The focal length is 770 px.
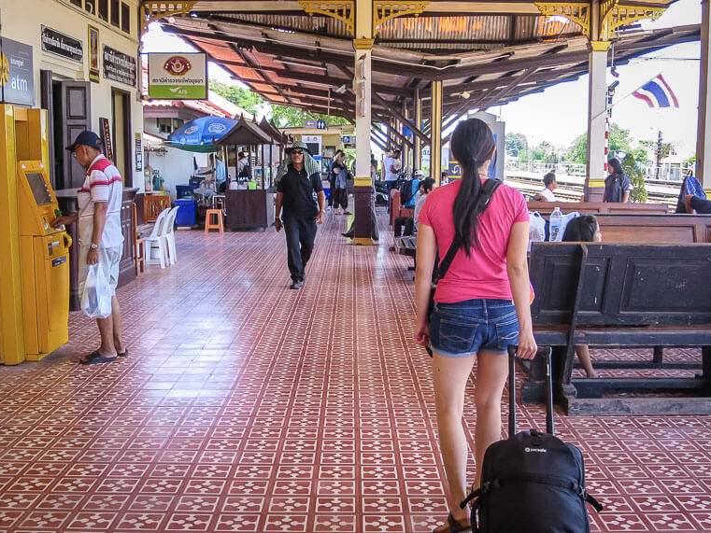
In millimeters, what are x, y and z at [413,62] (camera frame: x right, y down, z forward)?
(1275, -4507, 16978)

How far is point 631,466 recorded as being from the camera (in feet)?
12.8

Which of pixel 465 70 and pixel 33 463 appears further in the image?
pixel 465 70

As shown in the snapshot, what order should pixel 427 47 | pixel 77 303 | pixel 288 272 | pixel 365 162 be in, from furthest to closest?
pixel 427 47 → pixel 365 162 → pixel 288 272 → pixel 77 303

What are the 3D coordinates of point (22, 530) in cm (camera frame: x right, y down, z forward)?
(-138, 110, 318)

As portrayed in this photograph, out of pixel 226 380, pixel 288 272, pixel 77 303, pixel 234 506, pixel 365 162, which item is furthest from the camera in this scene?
pixel 365 162

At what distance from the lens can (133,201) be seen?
9708 millimetres

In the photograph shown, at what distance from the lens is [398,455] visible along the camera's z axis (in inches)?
160

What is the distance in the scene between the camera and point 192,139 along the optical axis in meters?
16.9

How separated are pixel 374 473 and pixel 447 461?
80cm

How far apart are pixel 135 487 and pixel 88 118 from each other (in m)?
5.90

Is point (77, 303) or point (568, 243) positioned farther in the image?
point (77, 303)

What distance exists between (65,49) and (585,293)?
22.7ft

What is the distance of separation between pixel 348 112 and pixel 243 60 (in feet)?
40.3

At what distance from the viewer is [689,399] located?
15.5ft

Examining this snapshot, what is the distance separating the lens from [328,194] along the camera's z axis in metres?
27.9

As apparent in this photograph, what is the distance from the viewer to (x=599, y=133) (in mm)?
13067

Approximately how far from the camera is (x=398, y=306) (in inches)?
322

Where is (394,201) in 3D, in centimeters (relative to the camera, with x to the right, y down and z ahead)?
(79, -131, 1547)

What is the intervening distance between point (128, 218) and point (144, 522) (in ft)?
22.0

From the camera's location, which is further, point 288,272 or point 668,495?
point 288,272

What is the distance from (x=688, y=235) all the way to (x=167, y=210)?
718 cm

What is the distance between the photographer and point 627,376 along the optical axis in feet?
18.4
